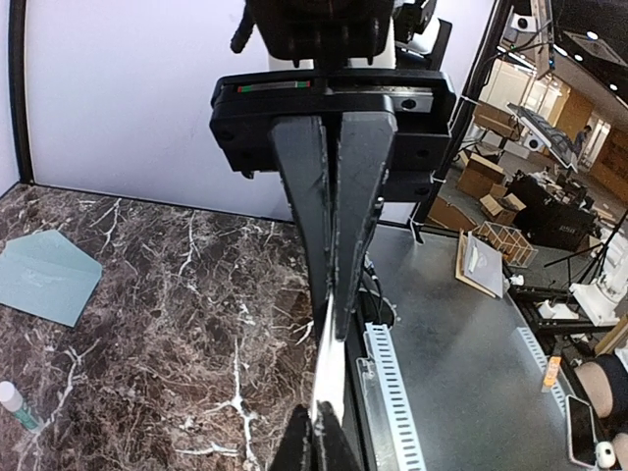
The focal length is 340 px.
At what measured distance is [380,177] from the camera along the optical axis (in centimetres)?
11.4

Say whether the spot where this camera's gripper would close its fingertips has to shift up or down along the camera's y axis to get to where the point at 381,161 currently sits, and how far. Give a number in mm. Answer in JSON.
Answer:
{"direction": "up", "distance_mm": 81}

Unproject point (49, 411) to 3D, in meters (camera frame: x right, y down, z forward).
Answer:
(-0.305, 0.207, 0.281)

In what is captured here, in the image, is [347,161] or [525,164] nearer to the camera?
[347,161]

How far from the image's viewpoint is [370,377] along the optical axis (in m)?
0.449

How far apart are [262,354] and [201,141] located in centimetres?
45.6

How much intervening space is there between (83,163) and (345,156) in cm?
78.3

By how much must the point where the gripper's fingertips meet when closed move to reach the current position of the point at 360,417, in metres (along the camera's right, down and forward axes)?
(0.069, 0.182, 0.302)

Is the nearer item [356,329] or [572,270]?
[356,329]

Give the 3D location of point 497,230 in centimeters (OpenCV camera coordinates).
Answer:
(175.9, -6.3, 274.6)

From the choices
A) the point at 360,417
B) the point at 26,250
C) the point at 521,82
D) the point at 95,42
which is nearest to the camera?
the point at 360,417

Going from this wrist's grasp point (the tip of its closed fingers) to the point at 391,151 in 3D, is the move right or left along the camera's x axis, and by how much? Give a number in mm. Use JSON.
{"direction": "right", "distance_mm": 28}

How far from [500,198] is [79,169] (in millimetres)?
3643

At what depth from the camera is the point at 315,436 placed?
7.4 cm

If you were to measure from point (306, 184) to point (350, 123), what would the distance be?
2.9cm

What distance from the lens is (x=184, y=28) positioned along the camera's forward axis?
531mm

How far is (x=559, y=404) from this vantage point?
0.454 meters

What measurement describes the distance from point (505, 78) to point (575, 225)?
204.6 cm

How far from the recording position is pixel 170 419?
1.096 feet

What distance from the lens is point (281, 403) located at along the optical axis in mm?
392

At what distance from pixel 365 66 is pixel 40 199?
74.4 cm

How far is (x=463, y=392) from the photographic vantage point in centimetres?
45.5

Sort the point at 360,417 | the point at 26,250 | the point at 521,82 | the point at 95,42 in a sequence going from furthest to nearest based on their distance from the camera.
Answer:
the point at 521,82
the point at 95,42
the point at 26,250
the point at 360,417

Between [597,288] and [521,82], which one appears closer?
[597,288]

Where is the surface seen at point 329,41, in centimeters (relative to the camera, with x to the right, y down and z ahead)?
(1.0, -8.2, 12.5)

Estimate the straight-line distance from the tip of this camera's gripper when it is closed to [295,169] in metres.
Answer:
0.082

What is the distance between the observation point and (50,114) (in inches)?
23.05
